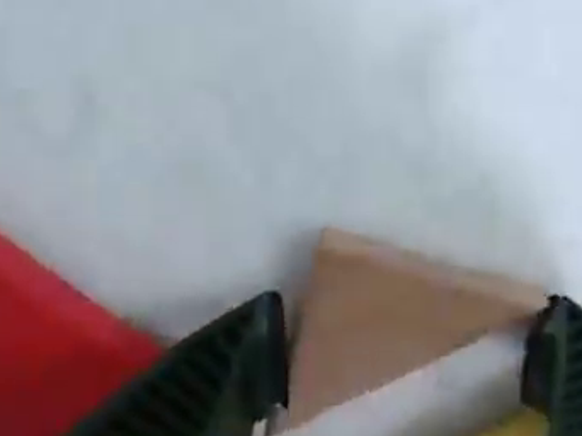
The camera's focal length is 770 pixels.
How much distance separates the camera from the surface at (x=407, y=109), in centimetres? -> 11.8 centimetres.
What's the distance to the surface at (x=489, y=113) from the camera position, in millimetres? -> 117 millimetres.
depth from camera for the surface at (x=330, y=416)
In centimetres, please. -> 13.1 centimetres.
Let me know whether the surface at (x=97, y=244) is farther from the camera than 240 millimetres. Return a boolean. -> False
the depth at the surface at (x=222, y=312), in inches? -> 5.1 inches.
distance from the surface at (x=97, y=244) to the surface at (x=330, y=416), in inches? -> 1.9 inches.
